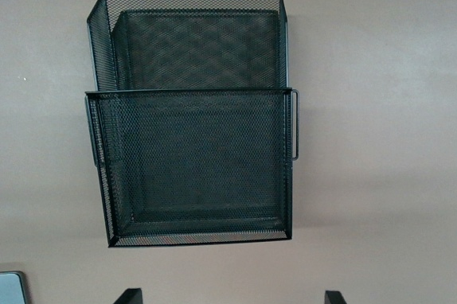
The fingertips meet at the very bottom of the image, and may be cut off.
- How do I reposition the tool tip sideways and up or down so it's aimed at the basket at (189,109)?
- Left by 0.094 m and up by 0.144 m
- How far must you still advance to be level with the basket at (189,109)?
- 0.354 m
